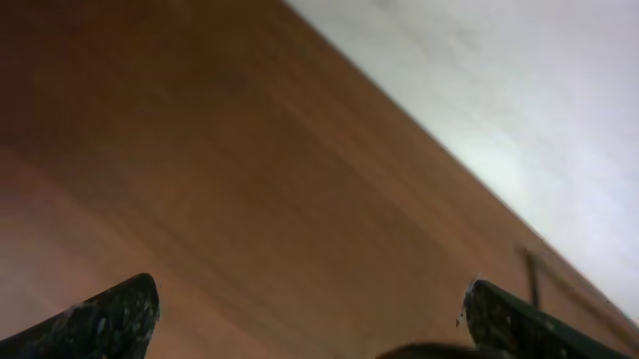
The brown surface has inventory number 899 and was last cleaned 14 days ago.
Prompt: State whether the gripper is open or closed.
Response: The gripper is open.

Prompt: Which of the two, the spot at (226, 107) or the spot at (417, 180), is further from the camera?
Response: The spot at (417, 180)

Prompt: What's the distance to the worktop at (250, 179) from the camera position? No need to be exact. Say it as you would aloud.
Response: Forty-six centimetres

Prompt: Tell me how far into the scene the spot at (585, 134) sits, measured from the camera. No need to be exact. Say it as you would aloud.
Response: Forty-one centimetres

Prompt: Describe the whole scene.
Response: A blurry brown surface that looks like wood fills most of the view, with a pale, whitish area beyond its diagonal edge at the upper right. Two dark gripper fingers reach in from the bottom, with part of a dark curved shape between them. A thin dark line and a dark strip show near the right edge.

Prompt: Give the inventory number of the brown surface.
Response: The brown surface's inventory number is 899.

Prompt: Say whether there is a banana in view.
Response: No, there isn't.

